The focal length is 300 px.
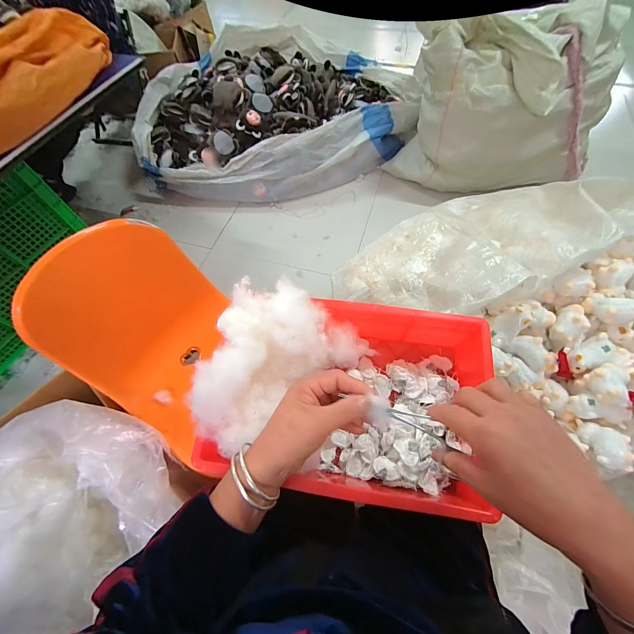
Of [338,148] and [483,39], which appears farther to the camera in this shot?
[338,148]

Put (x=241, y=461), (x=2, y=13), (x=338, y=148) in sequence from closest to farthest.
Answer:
(x=241, y=461) < (x=2, y=13) < (x=338, y=148)

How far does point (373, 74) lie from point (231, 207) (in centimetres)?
99.5

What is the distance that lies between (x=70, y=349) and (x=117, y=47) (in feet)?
4.847

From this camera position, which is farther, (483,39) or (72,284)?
(483,39)

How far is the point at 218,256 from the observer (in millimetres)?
1206

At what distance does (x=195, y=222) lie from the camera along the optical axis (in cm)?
138.6

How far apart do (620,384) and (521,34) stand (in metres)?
1.037

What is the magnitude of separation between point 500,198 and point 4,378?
172.0cm

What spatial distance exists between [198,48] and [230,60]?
0.405m

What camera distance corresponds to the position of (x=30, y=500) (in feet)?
1.696

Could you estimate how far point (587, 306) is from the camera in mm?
799

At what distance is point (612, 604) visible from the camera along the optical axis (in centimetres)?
20.5

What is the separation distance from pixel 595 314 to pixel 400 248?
53.1 centimetres

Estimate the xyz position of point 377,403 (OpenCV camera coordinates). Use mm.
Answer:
(61, 87, 299)

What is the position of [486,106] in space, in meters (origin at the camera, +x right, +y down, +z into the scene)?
(0.580, -0.722, 1.022)

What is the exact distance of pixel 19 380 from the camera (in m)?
1.000

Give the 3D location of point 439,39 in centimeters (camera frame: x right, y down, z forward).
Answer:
(40.0, -90.6, 97.5)

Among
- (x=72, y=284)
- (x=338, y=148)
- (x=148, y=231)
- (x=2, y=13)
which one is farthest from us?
(x=338, y=148)

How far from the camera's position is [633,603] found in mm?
193

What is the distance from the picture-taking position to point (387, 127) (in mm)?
1279

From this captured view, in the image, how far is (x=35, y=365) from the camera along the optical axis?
1.022 m

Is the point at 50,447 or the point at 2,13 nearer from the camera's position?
the point at 50,447
